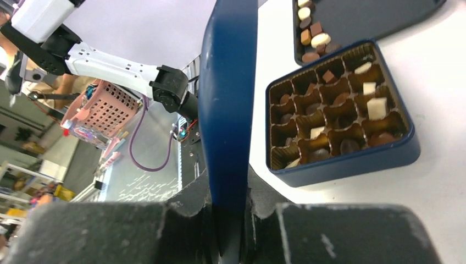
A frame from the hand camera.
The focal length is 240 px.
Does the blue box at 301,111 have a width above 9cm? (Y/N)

Y.

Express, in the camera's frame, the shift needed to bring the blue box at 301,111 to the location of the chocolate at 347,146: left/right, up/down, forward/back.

Right by 3.9cm / down by 5.3cm / back by 7.3cm.

